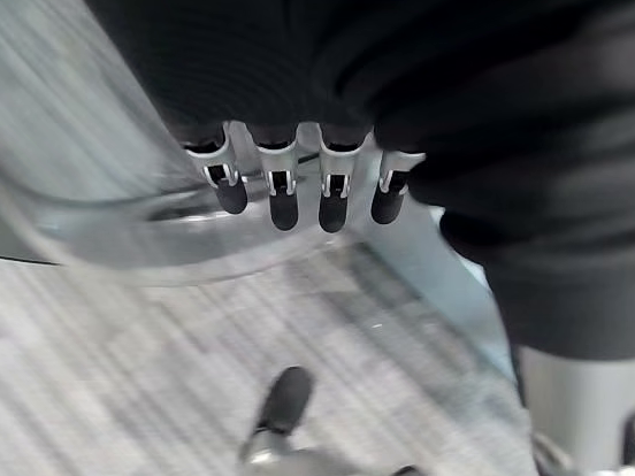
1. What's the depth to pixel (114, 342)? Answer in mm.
Looks like 585 mm.
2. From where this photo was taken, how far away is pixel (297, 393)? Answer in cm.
Somewhere near 52.7 cm.
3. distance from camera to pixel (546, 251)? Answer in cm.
It's roughly 7.6 cm from the lens.
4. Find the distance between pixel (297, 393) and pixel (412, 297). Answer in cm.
I get 25.2 cm.
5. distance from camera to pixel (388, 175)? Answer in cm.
Its depth is about 15.2 cm.
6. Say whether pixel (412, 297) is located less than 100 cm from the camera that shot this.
yes
